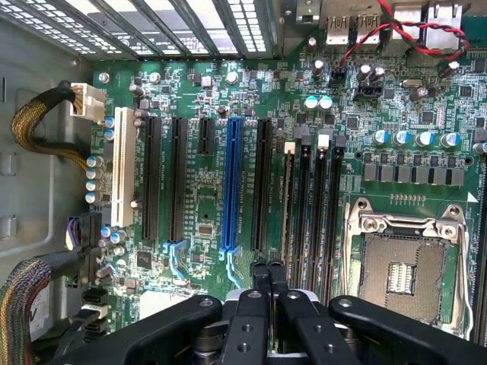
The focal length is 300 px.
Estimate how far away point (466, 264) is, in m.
0.19
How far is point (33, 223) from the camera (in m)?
0.20
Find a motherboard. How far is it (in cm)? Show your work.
Pixel: (340, 172)
Endpoints: (90, 185), (481, 193)
Apparent size = √((481 − 90)² + (193 − 185)²) = 391 px
Actual size ≈ 26.7 cm
Distance from the camera = focal length × actual size / apparent size = 300 × 26.7 / 391 = 20.5 cm
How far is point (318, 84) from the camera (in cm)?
20.0
